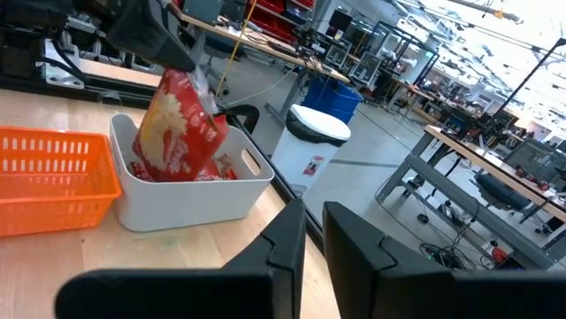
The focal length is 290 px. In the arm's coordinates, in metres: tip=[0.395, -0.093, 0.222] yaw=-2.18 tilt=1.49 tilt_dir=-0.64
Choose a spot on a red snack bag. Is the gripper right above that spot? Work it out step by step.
Red snack bag: at (177, 124)
Spot straight below the gripper: below the image
Gap right in the image ~ -0.105 m
Gap up in the image ~ 0.206 m
Image right, in the arm's axes = (cos(yaw), sin(yaw)) = (cos(-2.18), sin(-2.18)) = (-0.572, -0.820)
Image up, in the arm's axes = (-sin(yaw), cos(yaw)) = (0.820, -0.572)
Move = gap right * image right + gap up * image up = -0.105 * (-0.572, -0.820) + 0.206 * (0.820, -0.572) = (0.229, -0.032) m
New position = tip + move = (0.395, -0.093) + (0.229, -0.032) = (0.624, -0.125) m
Length of the move = sqrt(0.229**2 + (-0.032)**2) = 0.231 m
Lined up (within 0.02 m)? 0.231 >= 0.02, so no
